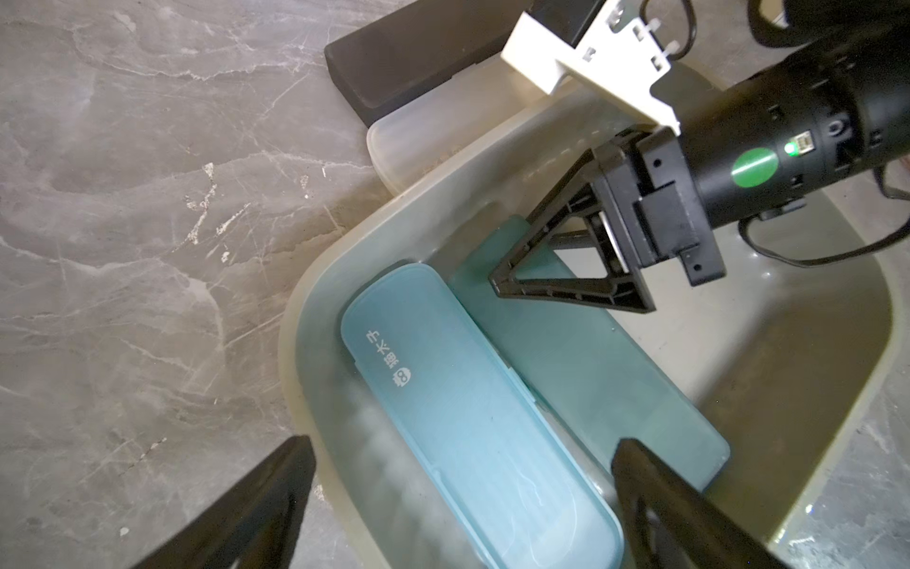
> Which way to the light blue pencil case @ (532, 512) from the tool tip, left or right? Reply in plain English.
From the hand's current position, the light blue pencil case @ (532, 512) is to the right.
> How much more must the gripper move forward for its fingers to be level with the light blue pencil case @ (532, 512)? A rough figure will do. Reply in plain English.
To be level with the light blue pencil case @ (532, 512), the gripper must still advance 2 inches.
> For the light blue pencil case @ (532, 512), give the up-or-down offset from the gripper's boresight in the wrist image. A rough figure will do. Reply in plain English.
The end-effector-frame vertical offset from the gripper line to the light blue pencil case @ (532, 512) comes out to 4 inches down.
